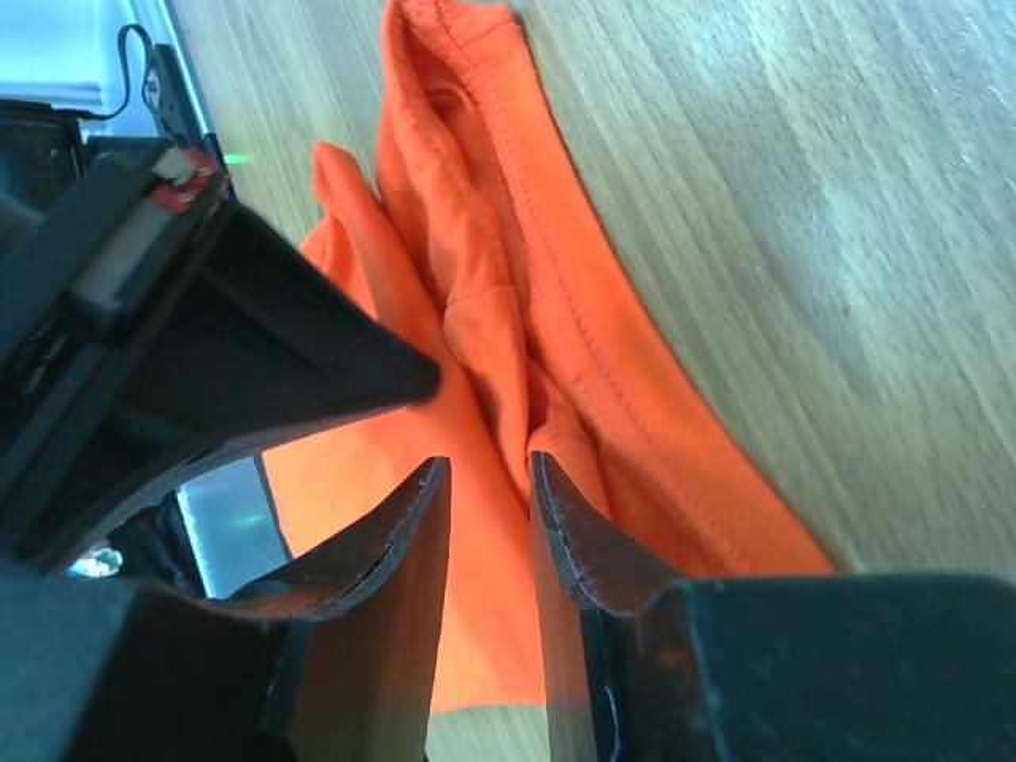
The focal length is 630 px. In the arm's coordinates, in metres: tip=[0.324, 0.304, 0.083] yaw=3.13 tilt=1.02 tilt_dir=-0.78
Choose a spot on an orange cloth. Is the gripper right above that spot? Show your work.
Orange cloth: pixel (481, 257)
Spot straight below the gripper: (607, 430)
Gap right in the picture ≈ -0.041 m
Gap up in the picture ≈ 0.047 m
Picture right, in the arm's axes = (cos(yaw), sin(yaw)) = (cos(3.13), sin(3.13)) = (-1.000, 0.012)
Picture up, in the arm's axes = (-sin(yaw), cos(yaw)) = (-0.012, -1.000)
Move = gap right × picture right + gap up × picture up = -0.041 × (-1.000, 0.012) + 0.047 × (-0.012, -1.000) = (0.040, -0.047) m
New position = tip + move = (0.324, 0.304) + (0.040, -0.047) = (0.364, 0.257) m
Length of the move = √(0.040² + (-0.047)²) = 0.062 m
Lined up (within 0.02 m)? 0.062 ≥ 0.02, so no
